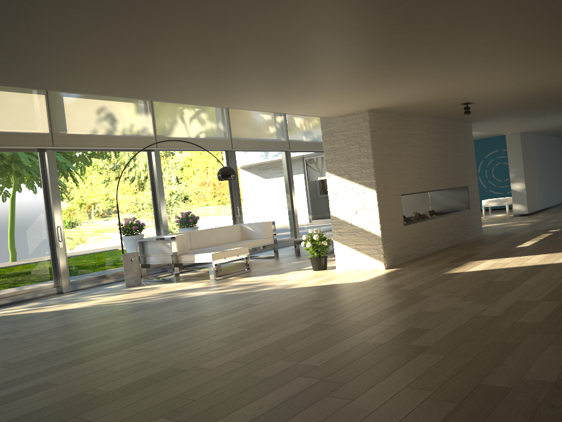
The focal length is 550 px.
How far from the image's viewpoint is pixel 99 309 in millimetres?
6077

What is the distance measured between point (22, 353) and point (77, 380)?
119 cm

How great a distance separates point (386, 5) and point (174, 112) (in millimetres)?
7024

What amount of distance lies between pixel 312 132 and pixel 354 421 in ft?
36.0

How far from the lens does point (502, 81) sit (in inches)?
230

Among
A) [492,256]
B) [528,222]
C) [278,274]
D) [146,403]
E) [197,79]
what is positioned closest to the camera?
[146,403]

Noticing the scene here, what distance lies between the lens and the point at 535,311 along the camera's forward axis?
12.7ft

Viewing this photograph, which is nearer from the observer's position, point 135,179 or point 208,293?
point 208,293

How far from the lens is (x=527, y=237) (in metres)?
8.59

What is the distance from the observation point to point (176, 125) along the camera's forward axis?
9.60m

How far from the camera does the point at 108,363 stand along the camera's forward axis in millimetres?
3706

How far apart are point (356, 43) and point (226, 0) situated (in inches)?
50.7

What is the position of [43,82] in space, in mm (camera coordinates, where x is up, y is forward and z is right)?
(881, 3746, -1631)

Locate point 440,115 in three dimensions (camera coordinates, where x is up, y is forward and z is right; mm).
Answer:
(1391, 8127, 2335)

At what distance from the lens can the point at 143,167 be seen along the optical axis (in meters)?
9.15

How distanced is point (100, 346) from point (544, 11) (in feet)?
12.8

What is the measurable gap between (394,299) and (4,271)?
5.29 meters

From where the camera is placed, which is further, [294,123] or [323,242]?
[294,123]

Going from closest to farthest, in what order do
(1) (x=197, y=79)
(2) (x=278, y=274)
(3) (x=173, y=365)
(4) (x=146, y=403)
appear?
(4) (x=146, y=403) → (3) (x=173, y=365) → (1) (x=197, y=79) → (2) (x=278, y=274)

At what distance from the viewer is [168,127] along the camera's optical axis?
945 centimetres

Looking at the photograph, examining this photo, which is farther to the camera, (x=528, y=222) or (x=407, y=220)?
(x=528, y=222)

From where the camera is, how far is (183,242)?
26.1 ft

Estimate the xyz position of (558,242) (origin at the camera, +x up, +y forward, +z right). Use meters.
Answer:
(-0.43, 7.50, 3.74)
